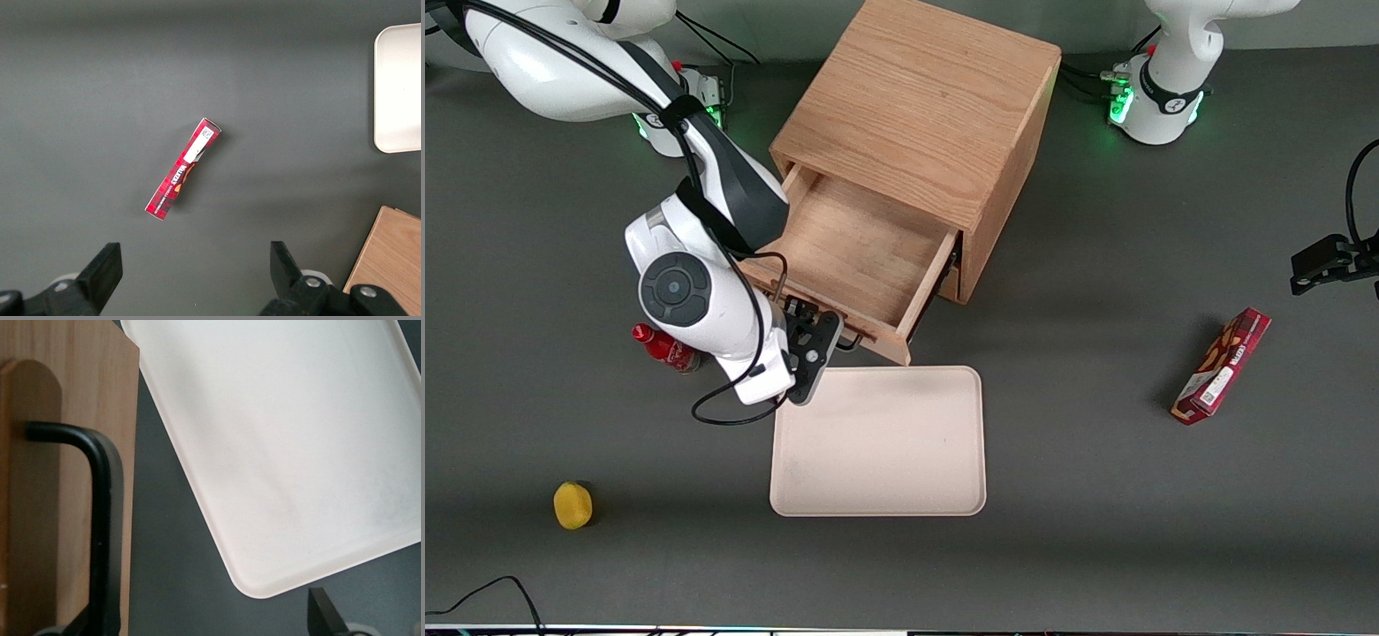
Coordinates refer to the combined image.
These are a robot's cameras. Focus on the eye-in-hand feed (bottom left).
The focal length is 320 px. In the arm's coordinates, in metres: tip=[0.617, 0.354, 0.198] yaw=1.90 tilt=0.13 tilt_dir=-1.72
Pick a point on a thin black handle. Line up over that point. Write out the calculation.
Thin black handle: at (104, 534)
Where the gripper would land: (245, 518)
Error right in the image ≈ -0.029 m
Error up in the image ≈ 0.038 m, after correcting for the viewing angle (in raw pixels, the point is below the landing spot)
Image right, in the arm's axes = (cos(yaw), sin(yaw)) = (cos(1.90), sin(1.90)) = (-0.323, 0.946)
Image up, in the arm's axes = (-sin(yaw), cos(yaw)) = (-0.946, -0.323)
Move = error right · image right + error up · image up = -0.029 · (-0.323, 0.946) + 0.038 · (-0.946, -0.323) = (-0.027, -0.040) m
Goal = tip + move = (0.617, 0.354) + (-0.027, -0.040) = (0.590, 0.314) m
Distance to move = √((-0.027)² + (-0.040)²) = 0.048 m
Lined up already (within 0.02 m)? 0.048 ≥ 0.02, so no
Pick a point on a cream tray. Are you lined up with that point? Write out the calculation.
Cream tray: at (294, 426)
Where the gripper would land: (245, 518)
Error right in the image ≈ 0.056 m
Error up in the image ≈ 0.101 m
Image right, in the arm's axes = (cos(yaw), sin(yaw)) = (cos(1.90), sin(1.90)) = (-0.323, 0.946)
Image up, in the arm's axes = (-sin(yaw), cos(yaw)) = (-0.946, -0.323)
Move = error right · image right + error up · image up = 0.056 · (-0.323, 0.946) + 0.101 · (-0.946, -0.323) = (-0.114, 0.020) m
Goal = tip + move = (0.617, 0.354) + (-0.114, 0.020) = (0.503, 0.374) m
Distance to move = √((-0.114)² + 0.020²) = 0.116 m
Lined up (within 0.02 m)? 0.116 ≥ 0.02, so no
